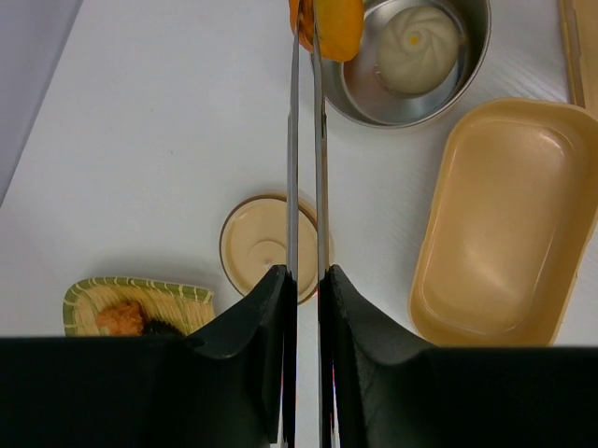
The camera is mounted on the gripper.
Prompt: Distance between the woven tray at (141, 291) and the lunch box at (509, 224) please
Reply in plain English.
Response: 362 mm or so.

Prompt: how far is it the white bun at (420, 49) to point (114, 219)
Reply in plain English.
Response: Just about 364 mm.

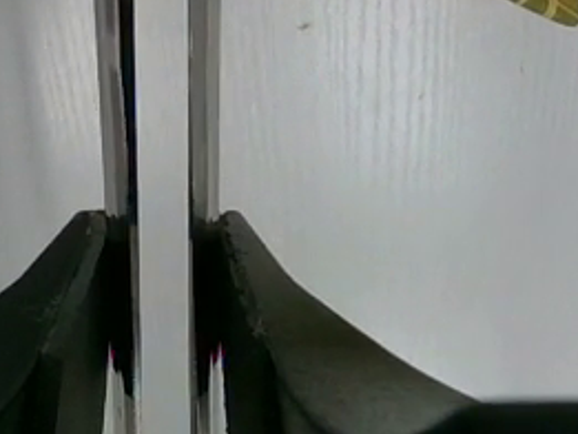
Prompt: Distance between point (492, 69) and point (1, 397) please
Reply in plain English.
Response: 276 mm or so.

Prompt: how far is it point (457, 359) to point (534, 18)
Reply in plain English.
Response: Just about 142 mm.

